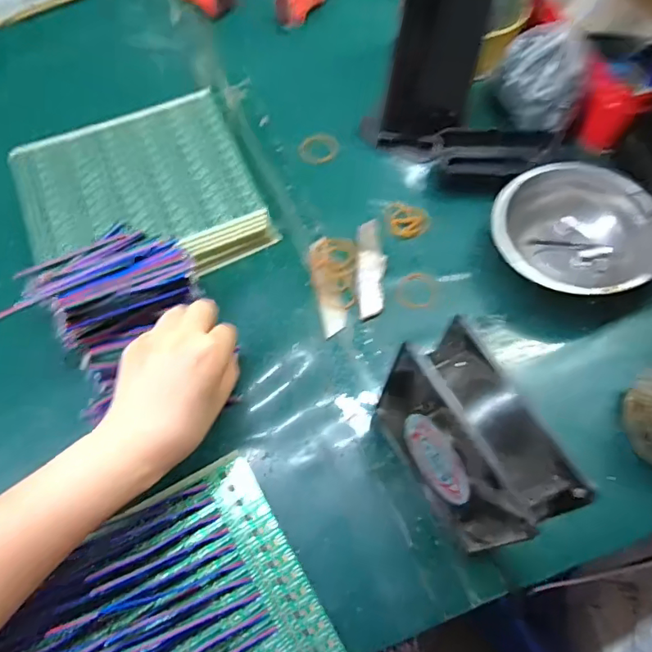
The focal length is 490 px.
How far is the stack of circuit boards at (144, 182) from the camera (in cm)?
45.2
